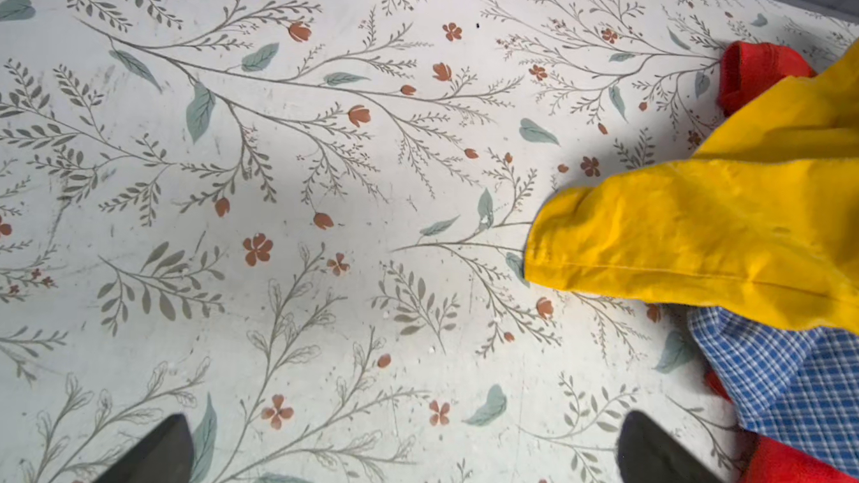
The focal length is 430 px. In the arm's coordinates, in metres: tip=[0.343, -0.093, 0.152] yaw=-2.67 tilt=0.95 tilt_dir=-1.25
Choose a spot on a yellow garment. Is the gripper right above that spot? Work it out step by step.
Yellow garment: at (835, 214)
Going straight down, the gripper lands at: (343, 432)
Gap right in the picture ≈ 0.245 m
Gap up in the picture ≈ 0.093 m
Picture right, in the arm's axes = (cos(yaw), sin(yaw)) = (cos(-2.67), sin(-2.67)) = (-0.891, -0.454)
Picture up, in the arm's axes = (-sin(yaw), cos(yaw)) = (0.454, -0.891)
Move = gap right · picture right + gap up · picture up = 0.245 · (-0.891, -0.454) + 0.093 · (0.454, -0.891) = (-0.176, -0.194) m
New position = tip + move = (0.343, -0.093) + (-0.176, -0.194) = (0.167, -0.287) m
Length of the move = √((-0.176)² + (-0.194)²) = 0.262 m
Lined up (within 0.02 m)? 0.262 ≥ 0.02, so no
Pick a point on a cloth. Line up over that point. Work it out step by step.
Cloth: at (758, 66)
Going straight down, the gripper lands at: (343, 432)
Gap right in the picture ≈ 0.324 m
Gap up in the picture ≈ 0.247 m
Picture right, in the arm's axes = (cos(yaw), sin(yaw)) = (cos(-2.67), sin(-2.67)) = (-0.891, -0.454)
Picture up, in the arm's axes = (-sin(yaw), cos(yaw)) = (0.454, -0.891)
Move = gap right · picture right + gap up · picture up = 0.324 · (-0.891, -0.454) + 0.247 · (0.454, -0.891) = (-0.177, -0.367) m
New position = tip + move = (0.343, -0.093) + (-0.177, -0.367) = (0.166, -0.460) m
Length of the move = √((-0.177)² + (-0.367)²) = 0.407 m
Lined up already (within 0.02 m)? 0.407 ≥ 0.02, so no
